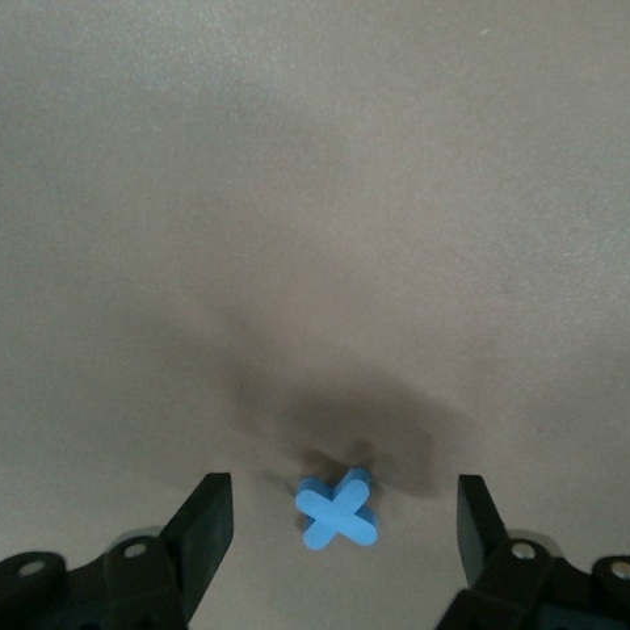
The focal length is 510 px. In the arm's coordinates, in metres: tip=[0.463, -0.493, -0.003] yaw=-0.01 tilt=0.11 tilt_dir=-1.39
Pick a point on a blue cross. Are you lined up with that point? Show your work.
Blue cross: at (337, 511)
Where the gripper would land: (343, 512)
Offset right in the picture ≈ -0.001 m
Offset up in the picture ≈ 0.006 m
Picture right, in the arm's axes = (cos(yaw), sin(yaw)) = (cos(-0.01), sin(-0.01)) = (1.000, -0.010)
Picture up, in the arm's axes = (-sin(yaw), cos(yaw)) = (0.010, 1.000)
Move = offset right × picture right + offset up × picture up = -0.001 × (1.000, -0.010) + 0.006 × (0.010, 1.000) = (-0.001, 0.006) m
Target = tip + move = (0.463, -0.493) + (-0.001, 0.006) = (0.462, -0.487) m
Distance to move = √((-0.001)² + 0.006²) = 0.006 m
Lined up (within 0.02 m)? 0.006 < 0.02, so yes
